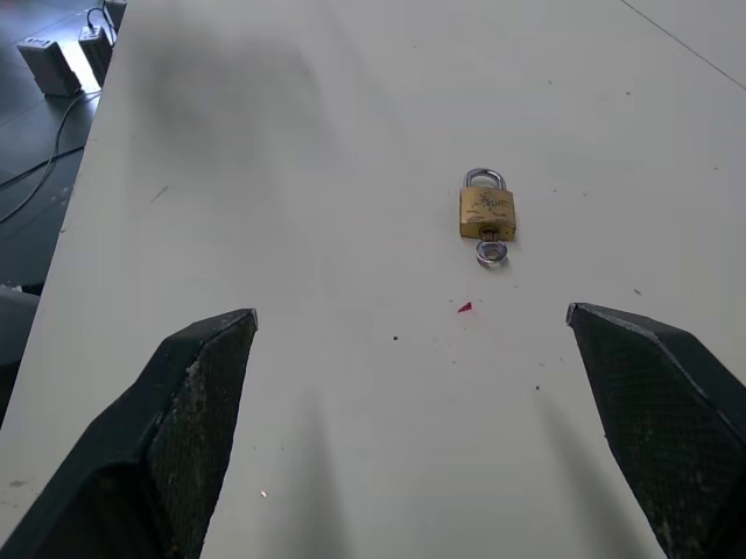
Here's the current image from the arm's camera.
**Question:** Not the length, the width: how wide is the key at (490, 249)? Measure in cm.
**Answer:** 1.2 centimeters

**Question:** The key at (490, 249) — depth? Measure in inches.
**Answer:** 8.0 inches

